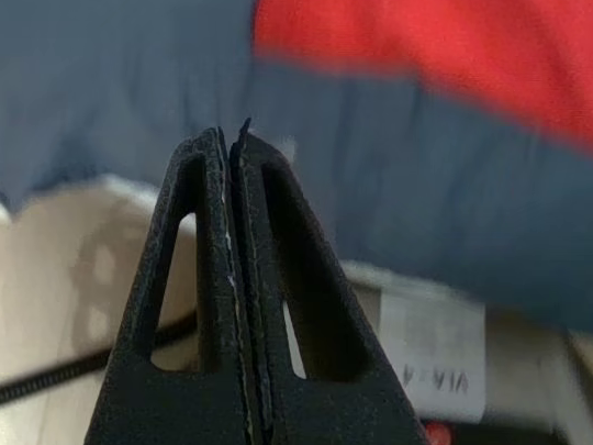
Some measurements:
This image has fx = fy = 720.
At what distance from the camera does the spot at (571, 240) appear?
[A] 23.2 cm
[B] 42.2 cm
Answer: B
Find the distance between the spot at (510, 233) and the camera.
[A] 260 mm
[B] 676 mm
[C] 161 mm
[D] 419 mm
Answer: D
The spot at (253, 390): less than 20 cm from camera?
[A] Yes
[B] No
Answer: A
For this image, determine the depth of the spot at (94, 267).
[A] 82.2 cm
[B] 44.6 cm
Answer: A
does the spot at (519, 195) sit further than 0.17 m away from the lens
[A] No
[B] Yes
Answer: B
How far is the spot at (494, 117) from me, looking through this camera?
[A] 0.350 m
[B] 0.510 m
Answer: A
